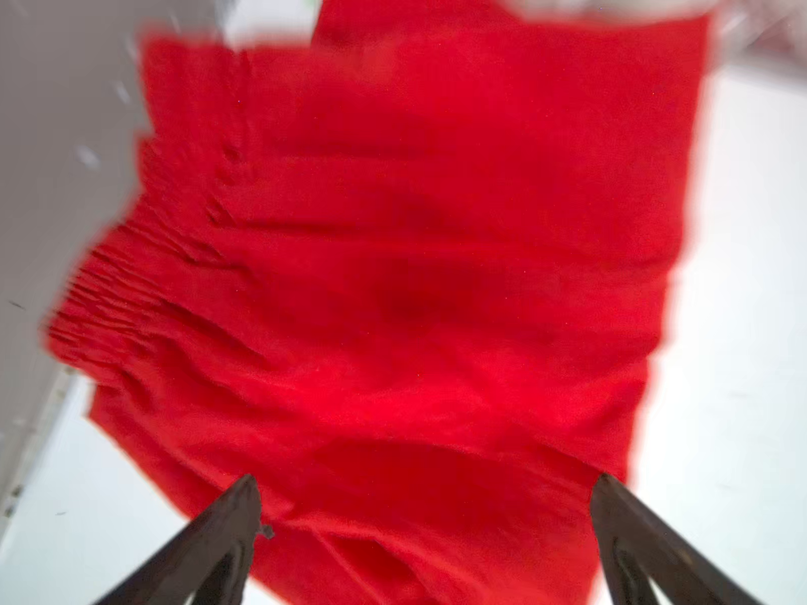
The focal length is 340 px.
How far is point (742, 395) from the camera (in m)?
0.181
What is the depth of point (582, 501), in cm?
15.1
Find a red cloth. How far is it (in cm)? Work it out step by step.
Location: (361, 313)
Opposite edges: (77, 275), (660, 324)
Span in the image = √((660 - 77)² + (324 - 275)²) = 585 px
True span ≈ 27.1 cm
Depth = focal length × true span / span in the image = 340 × 27.1 / 585 = 15.8 cm
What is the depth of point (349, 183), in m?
0.161
